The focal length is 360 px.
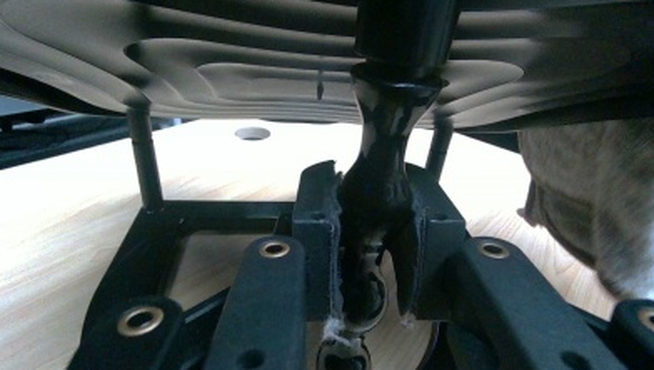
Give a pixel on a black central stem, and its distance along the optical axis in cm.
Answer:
(382, 149), 7.7 cm

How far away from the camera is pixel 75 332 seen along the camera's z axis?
8.78 inches

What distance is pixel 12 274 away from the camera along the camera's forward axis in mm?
257

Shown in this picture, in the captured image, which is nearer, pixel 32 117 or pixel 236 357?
pixel 236 357

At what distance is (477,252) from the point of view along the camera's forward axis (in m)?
0.074

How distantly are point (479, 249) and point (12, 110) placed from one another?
1779 mm

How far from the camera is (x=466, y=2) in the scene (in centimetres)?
6.2

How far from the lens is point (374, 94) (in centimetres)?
6.9

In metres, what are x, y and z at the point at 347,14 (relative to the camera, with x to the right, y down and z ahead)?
(0.004, -0.033, 0.069)

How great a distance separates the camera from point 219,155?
1.425 ft

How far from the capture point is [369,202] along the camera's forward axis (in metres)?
0.082

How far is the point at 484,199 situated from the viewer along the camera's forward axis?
40.7 cm

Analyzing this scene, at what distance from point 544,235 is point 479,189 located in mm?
90

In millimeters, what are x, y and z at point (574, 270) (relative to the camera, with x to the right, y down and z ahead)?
(219, 76, 317)

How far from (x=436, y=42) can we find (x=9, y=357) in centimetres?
27.6

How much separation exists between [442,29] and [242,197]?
12.75 inches

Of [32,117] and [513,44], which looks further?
[32,117]

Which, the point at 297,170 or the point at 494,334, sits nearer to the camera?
the point at 494,334
